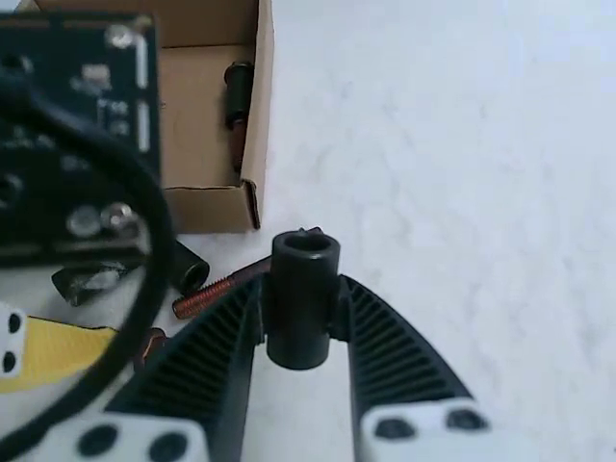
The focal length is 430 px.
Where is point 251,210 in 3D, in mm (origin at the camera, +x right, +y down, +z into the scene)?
(-30, -10, 201)

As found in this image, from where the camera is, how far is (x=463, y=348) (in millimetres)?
189

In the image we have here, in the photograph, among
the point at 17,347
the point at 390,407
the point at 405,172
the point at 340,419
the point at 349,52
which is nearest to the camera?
the point at 390,407

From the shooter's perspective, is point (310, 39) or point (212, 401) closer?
point (212, 401)

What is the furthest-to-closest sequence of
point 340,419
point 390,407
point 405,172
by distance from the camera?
point 405,172
point 340,419
point 390,407

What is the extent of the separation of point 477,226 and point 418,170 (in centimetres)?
4.8

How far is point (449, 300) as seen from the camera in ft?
0.66

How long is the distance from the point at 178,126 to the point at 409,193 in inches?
5.91

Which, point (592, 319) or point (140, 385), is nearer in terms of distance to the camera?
point (140, 385)

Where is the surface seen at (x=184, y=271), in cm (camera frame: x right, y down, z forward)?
(-5.9, 1.8, 19.4)

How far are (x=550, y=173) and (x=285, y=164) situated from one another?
0.491ft

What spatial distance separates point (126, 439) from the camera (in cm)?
7.1

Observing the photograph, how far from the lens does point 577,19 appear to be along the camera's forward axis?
1.082 feet

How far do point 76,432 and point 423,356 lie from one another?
0.07 meters

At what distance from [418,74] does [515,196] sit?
0.381 feet

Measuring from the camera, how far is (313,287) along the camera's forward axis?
122mm

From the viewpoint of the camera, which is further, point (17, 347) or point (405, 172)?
point (405, 172)

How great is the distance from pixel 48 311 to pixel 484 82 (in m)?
0.29

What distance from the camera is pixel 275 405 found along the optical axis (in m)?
0.18

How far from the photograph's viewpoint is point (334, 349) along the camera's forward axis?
19.3 centimetres

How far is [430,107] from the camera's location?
280mm

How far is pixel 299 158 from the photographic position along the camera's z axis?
260mm

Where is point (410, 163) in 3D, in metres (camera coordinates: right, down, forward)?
(0.055, -0.040, 0.253)
